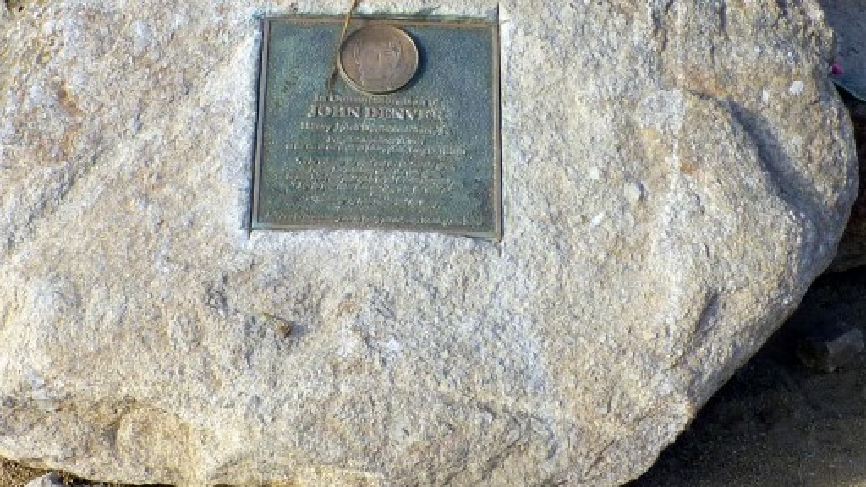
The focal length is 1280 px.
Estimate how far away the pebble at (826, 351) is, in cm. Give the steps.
Endpoints: (795, 356), (864, 333)
Actual span ≈ 22.2 cm
Span in the image = √((864 - 795)² + (356 - 333)²) = 73 px
Depth = focal length × actual span / span in the image = 1280 × 22.2 / 73 = 389.3 cm
